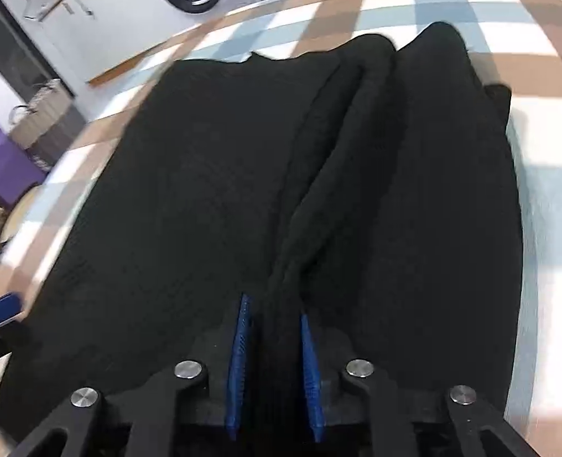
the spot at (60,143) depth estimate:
1343 mm
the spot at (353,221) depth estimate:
149 mm
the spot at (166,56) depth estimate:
505 mm
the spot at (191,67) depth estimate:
278 mm
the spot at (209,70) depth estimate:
266 mm
